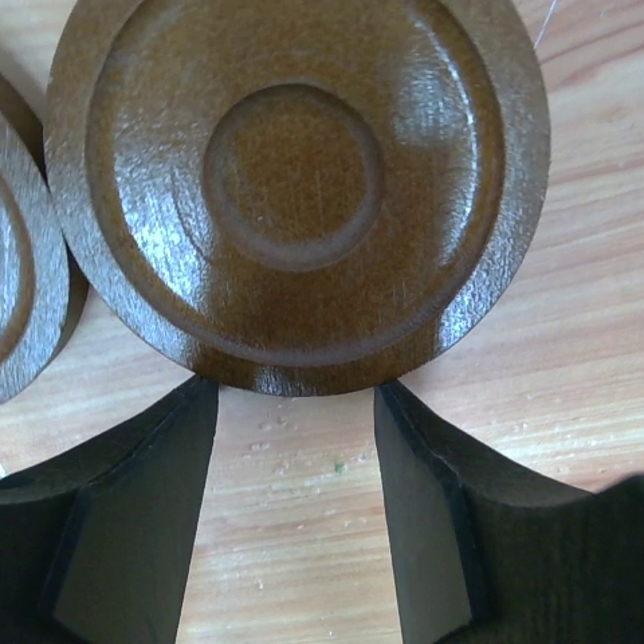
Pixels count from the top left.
From fingertips to the brown coaster at (x=298, y=184), what's the distance?
[A] 129 millimetres
[B] 59 millimetres
B
